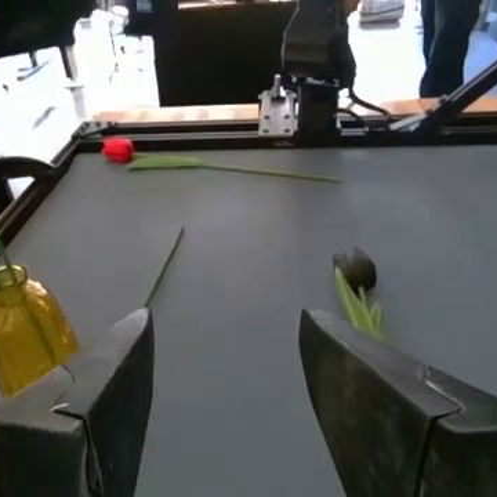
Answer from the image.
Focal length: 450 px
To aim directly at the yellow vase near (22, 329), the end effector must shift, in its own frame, down.
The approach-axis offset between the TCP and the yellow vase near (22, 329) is 16.0 cm.
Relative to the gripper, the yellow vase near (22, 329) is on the left.
